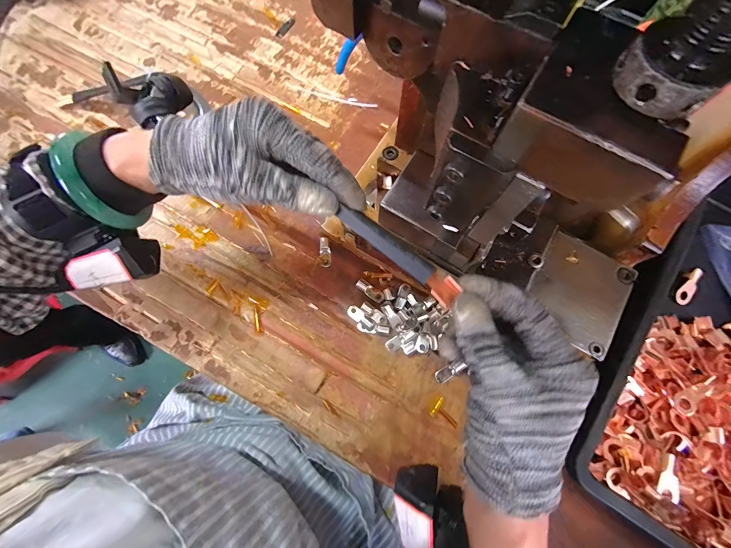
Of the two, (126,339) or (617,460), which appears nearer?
(617,460)

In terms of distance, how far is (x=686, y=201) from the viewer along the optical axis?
0.796ft

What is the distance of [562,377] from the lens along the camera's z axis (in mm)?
167

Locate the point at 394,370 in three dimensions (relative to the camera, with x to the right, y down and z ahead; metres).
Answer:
(0.029, 0.097, 0.319)

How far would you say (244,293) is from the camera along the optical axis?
339 millimetres

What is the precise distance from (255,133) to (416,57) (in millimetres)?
98

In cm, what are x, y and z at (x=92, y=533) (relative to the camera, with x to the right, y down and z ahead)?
(-13.5, 12.8, 15.5)

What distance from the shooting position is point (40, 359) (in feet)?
3.04

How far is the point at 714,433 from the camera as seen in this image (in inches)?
10.60

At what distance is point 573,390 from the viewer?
16.4 cm

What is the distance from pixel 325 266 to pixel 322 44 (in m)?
0.32

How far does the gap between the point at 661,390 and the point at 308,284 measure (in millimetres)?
352

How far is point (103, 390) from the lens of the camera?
947 mm

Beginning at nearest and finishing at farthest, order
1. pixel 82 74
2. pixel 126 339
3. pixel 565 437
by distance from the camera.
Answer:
pixel 565 437 → pixel 82 74 → pixel 126 339

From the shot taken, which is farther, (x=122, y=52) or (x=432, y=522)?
(x=122, y=52)

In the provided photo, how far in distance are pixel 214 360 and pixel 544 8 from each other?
1.151 feet

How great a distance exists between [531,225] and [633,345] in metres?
0.15

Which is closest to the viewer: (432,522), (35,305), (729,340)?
(432,522)

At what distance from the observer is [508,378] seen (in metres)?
0.17

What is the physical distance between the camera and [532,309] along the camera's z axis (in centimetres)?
17.8

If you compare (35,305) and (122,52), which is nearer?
(35,305)

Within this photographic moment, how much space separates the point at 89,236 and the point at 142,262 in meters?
0.04

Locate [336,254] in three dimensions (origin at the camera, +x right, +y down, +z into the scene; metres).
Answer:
(-0.033, -0.022, 0.352)
